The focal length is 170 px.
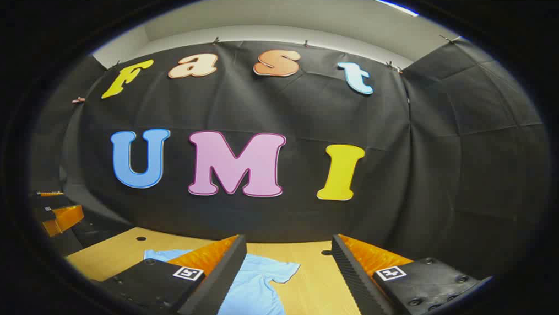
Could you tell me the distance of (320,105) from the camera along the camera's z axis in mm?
650

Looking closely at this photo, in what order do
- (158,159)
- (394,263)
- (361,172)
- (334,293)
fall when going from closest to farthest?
(394,263), (334,293), (158,159), (361,172)

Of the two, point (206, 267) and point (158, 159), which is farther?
point (158, 159)

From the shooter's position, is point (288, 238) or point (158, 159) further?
point (288, 238)

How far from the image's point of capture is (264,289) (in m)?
0.354

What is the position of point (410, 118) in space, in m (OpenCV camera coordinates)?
(0.729, -0.289, 0.687)

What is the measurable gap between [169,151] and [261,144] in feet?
1.291

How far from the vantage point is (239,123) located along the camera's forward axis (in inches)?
24.08

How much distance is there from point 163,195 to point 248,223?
428 mm

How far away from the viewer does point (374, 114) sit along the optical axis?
680 mm

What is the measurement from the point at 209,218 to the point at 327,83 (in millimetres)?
851

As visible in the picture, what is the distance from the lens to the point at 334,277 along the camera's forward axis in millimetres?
406

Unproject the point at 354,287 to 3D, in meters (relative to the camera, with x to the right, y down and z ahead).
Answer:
(0.046, 0.088, 0.061)

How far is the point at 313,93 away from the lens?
2.114 feet

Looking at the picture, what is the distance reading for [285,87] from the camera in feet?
2.069

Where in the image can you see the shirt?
(255, 302)

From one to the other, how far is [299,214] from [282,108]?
1.660 feet

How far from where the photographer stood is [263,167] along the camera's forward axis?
2.084ft
